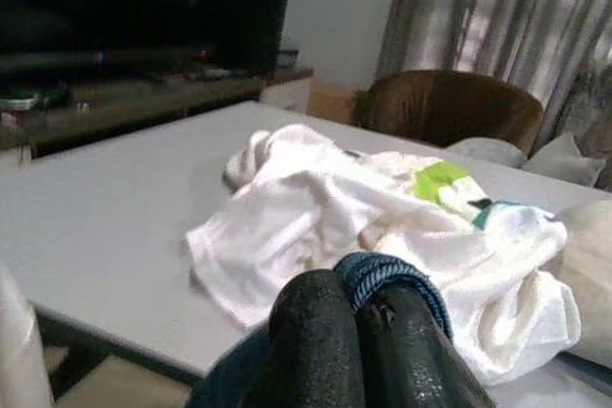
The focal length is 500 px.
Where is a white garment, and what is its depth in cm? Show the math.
Pixel: (312, 203)
Opposite edges: (219, 212), (572, 297)
Apparent span = sqrt((572 - 219)^2 + (297 - 212)^2) = 363 px
Real span: about 27.3 cm
Depth = focal length * real span / apparent span = 500 * 27.3 / 363 = 37.6 cm
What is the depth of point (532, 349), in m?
0.333
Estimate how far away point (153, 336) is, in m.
0.282
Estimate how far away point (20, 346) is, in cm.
23.6
